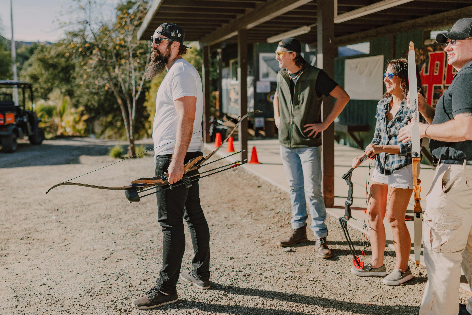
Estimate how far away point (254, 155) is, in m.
8.445
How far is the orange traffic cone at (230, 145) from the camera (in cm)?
967.2
